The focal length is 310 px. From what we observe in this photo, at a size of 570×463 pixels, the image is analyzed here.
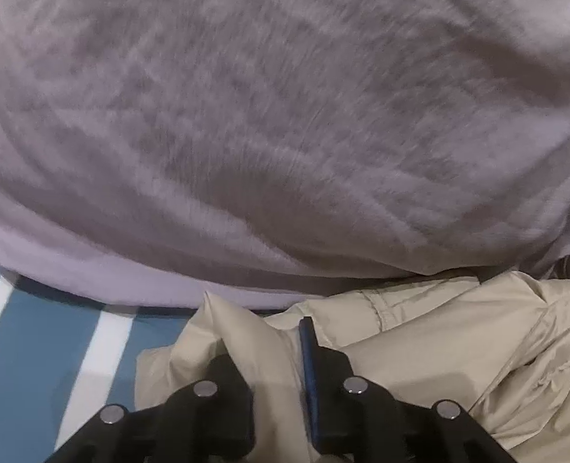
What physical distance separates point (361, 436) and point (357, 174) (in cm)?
10.7

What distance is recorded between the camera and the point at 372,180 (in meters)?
0.14

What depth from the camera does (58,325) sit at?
177mm

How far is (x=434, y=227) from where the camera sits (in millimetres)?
150

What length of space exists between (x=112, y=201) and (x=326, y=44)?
0.425 feet

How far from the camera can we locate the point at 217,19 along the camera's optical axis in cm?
9.8

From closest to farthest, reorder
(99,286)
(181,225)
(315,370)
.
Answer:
(315,370) < (181,225) < (99,286)

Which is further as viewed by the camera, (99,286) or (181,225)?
(99,286)

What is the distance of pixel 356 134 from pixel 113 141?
11.3cm

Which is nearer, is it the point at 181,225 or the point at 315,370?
the point at 315,370

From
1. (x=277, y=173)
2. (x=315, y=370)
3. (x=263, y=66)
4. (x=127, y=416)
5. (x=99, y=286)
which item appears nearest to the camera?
(x=127, y=416)

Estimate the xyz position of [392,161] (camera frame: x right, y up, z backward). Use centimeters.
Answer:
(4.9, 3.2, -13.1)

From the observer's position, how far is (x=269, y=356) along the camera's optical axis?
0.09 meters

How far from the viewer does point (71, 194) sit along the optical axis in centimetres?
14.3

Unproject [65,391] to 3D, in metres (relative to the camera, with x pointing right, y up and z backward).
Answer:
(-0.153, -0.108, -0.149)

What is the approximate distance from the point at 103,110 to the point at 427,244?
18.2cm

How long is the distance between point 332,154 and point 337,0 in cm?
6.8

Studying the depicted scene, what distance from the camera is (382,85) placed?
0.11 meters

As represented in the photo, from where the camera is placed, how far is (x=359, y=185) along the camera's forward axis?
0.14 m

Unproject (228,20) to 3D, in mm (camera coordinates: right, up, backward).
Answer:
(-21, 84, -98)

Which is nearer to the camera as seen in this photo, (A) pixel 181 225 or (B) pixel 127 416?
(B) pixel 127 416

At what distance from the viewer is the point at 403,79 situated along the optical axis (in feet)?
0.36

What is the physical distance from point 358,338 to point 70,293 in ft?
0.71
